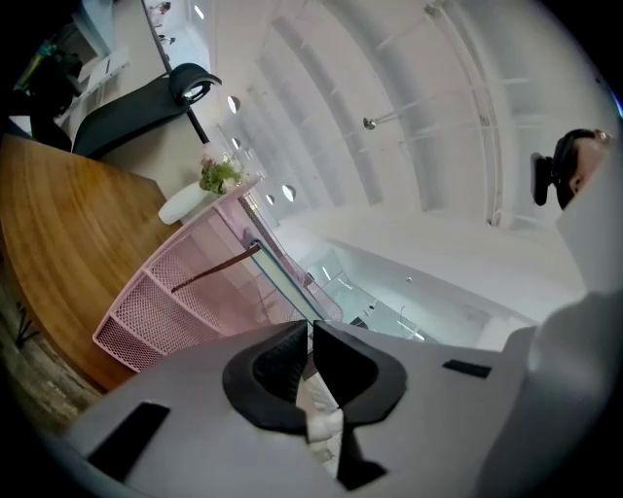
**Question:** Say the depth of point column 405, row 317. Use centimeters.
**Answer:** Somewhere near 281.5 centimeters.

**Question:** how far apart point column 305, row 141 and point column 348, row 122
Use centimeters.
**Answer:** Roughly 157.4 centimeters.

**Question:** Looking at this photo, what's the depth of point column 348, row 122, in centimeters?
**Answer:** Somewhere near 251.1 centimeters.

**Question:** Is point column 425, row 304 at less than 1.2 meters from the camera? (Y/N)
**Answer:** N.

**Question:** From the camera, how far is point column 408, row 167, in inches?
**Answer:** I'd estimate 82.8 inches.

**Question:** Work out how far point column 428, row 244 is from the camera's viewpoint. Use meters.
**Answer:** Roughly 1.772 meters from the viewpoint.

